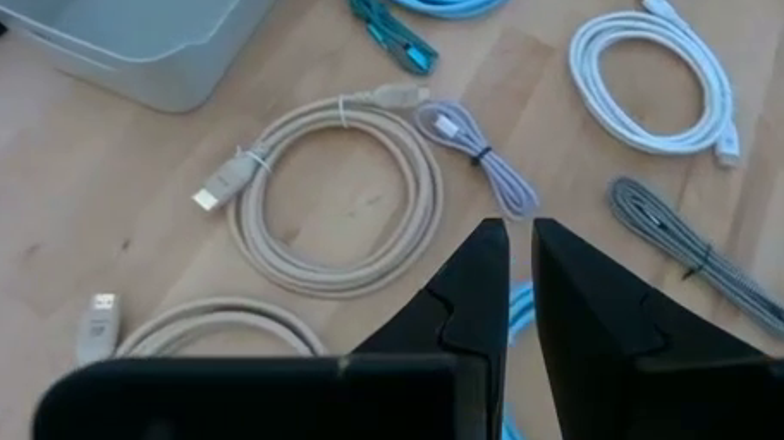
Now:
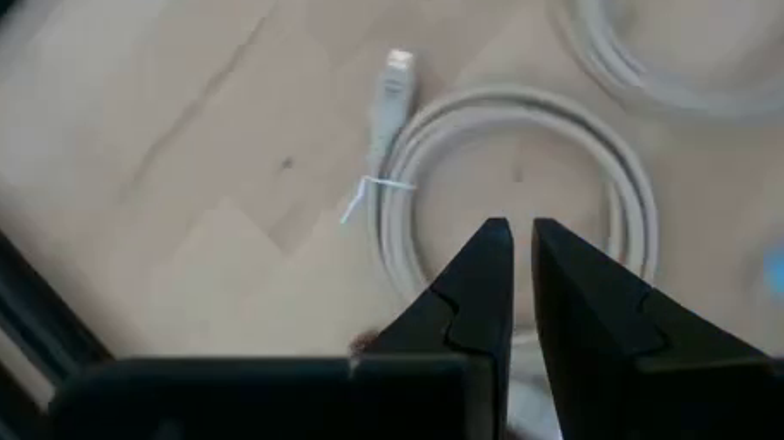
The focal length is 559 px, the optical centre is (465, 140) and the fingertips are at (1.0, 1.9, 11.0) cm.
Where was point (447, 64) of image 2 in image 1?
[151, 295]
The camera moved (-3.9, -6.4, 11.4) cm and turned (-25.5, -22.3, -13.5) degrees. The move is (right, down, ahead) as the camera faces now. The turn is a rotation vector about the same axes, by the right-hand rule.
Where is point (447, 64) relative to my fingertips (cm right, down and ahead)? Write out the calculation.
In image 1: (151, 295)
Lens distortion: small
Without the rotation = (151, 295) rotated by (25.5, 22.3, 13.5) degrees = (401, -7)
Shift in y = -7 − 64 = -71 px
Pixels from centre = -7 − 140 = -147 px
Depth = (focal length × move down − pixels from centre × move ahead) / shift = (559 × (-6.4) − (-147) × 11.4) / (-71) = (-3577.6 − (-1675.8)) / (-71) = -1901.8 / (-71) = 26.8 cm
Right of the camera = (x − centre x) × depth / focal length = (447 − 465) × 26.8 / 559 = -0.9 cm
Down from the camera = (y − centre y) × depth / focal length = (64 − 140) × 26.8 / 559 = -3.6 cm
Offset = (right, down, depth) − fingertips = (-0.9, -3.6, 26.8) − (1.0, 1.9, 11.0) = (-1.9, -5.5, 15.8) cm
Would closing now pinch that exact spot? no
